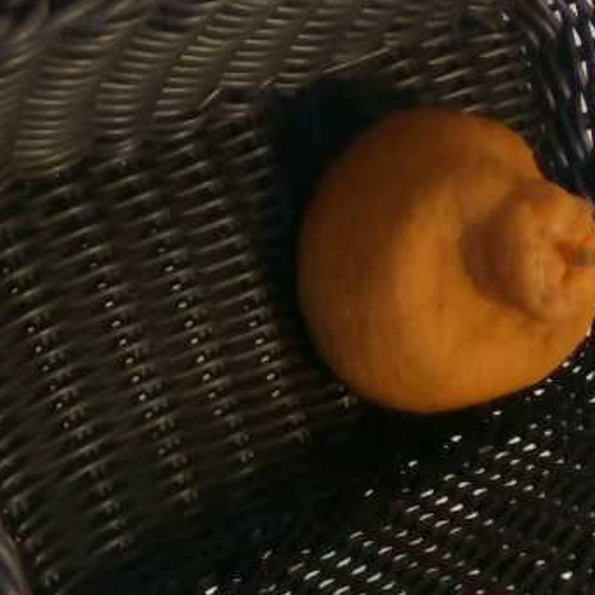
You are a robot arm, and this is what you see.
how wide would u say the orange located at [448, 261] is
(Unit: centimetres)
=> Approx. 6.3 centimetres
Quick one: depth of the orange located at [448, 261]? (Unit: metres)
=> Approx. 0.174 metres
